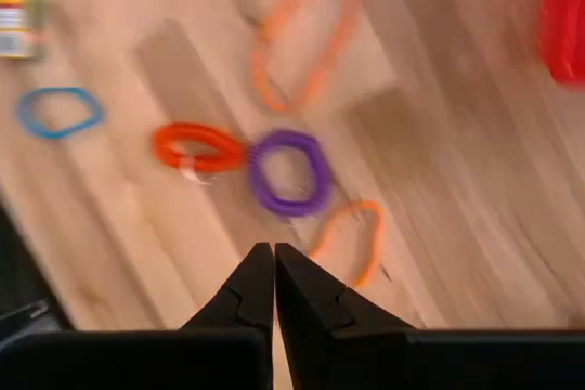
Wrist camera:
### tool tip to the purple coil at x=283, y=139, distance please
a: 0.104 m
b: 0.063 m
a

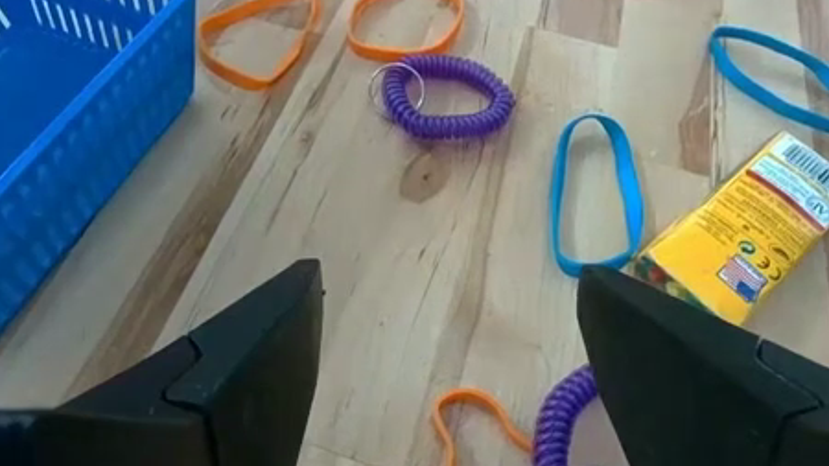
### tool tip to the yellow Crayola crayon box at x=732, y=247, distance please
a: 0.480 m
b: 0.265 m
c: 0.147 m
c

